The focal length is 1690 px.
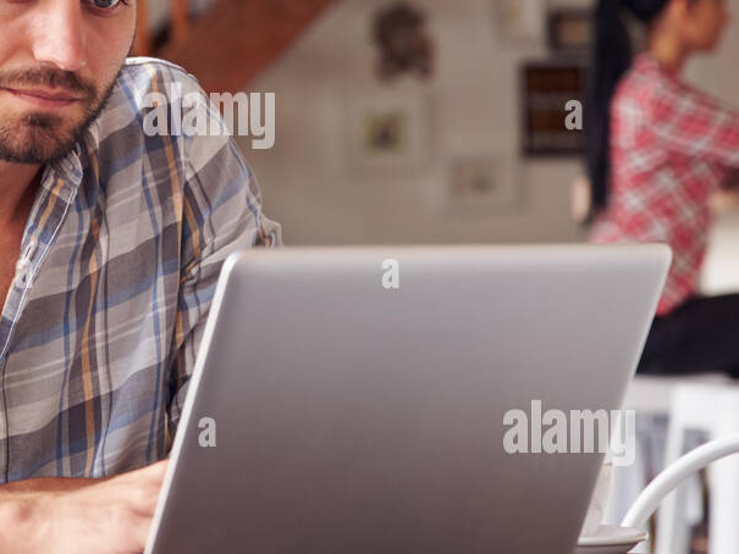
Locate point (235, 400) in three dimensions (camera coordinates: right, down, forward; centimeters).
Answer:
(-6, 6, 82)

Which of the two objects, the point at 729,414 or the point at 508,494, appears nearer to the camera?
the point at 508,494

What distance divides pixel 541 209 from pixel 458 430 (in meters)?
5.87

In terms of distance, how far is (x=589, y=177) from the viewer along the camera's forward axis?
13.4 ft

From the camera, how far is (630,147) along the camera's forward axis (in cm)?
389

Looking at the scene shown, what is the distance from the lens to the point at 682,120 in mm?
3766

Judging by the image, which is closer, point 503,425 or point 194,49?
point 503,425

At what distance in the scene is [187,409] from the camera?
82 cm

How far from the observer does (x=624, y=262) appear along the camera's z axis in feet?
3.06

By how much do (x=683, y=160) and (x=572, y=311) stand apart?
2.98 metres

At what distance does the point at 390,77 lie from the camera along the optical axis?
21.4 feet

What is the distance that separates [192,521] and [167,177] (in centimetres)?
73

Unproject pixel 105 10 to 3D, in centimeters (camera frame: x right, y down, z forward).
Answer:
(-21, -21, 133)

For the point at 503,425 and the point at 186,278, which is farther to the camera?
the point at 186,278

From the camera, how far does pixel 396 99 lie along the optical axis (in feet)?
21.4

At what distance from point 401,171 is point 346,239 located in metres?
0.34

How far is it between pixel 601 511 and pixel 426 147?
212 inches

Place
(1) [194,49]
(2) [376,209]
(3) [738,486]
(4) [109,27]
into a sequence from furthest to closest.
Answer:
1. (2) [376,209]
2. (1) [194,49]
3. (3) [738,486]
4. (4) [109,27]

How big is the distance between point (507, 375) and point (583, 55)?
19.5 ft

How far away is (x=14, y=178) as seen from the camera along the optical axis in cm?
141

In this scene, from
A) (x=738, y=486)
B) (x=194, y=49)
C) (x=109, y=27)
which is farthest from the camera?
(x=194, y=49)

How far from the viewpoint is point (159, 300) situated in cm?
144

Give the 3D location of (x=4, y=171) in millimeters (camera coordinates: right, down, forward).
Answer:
(-304, -88, 1393)
